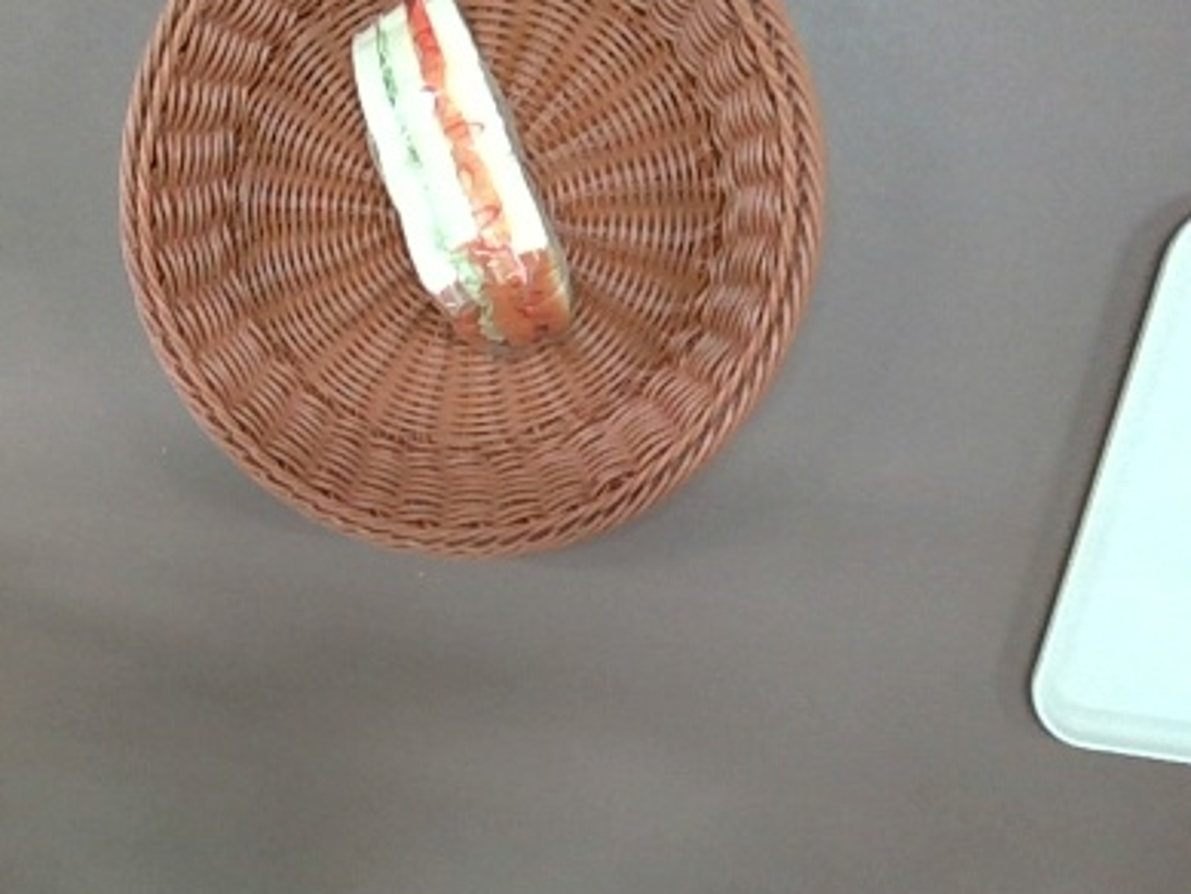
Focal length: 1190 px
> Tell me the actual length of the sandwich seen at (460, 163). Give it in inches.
close to 5.6 inches
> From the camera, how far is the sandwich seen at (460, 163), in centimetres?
Its depth is about 44.0 centimetres.
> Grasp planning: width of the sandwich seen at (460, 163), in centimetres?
roughly 5.0 centimetres
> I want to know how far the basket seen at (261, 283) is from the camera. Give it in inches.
The basket seen at (261, 283) sits about 21.7 inches away.
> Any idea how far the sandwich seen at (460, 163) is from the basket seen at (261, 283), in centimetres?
Approximately 14.6 centimetres.
